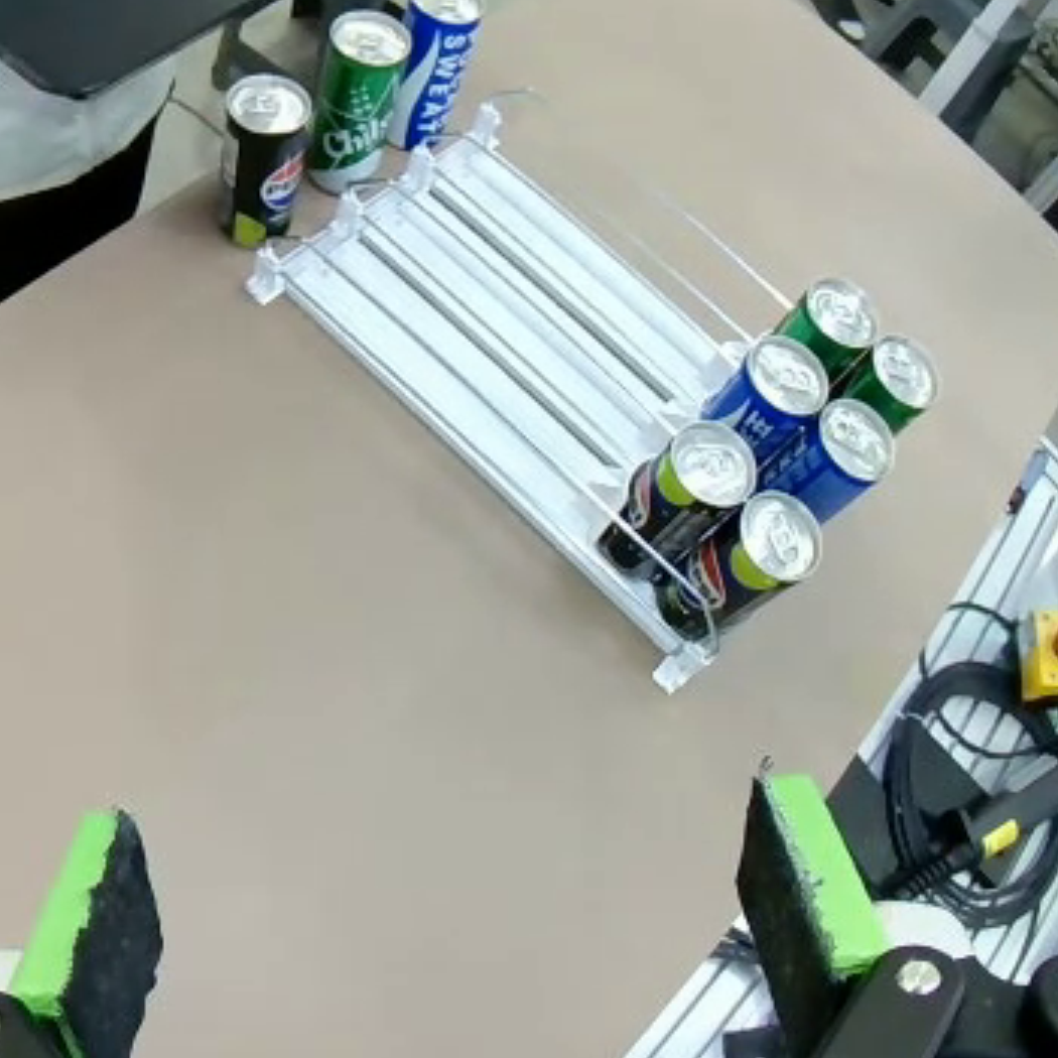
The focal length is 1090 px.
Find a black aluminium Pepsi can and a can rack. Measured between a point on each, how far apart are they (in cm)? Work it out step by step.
Black aluminium Pepsi can: at (264, 146), depth: about 63.8 cm
Can rack: at (554, 358), depth: about 73.1 cm
Offset in the image plane: about 22.4 cm
Depth offset = 73.1 - 63.8 = 9.3 cm
Straight-line distance = sqrt(offset in the image plane^2 + depth offset^2) = sqrt(22.4^2 + 9.3^2) = 24.3 cm
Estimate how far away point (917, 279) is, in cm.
84.8
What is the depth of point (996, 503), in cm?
77.0
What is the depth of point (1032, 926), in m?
0.791
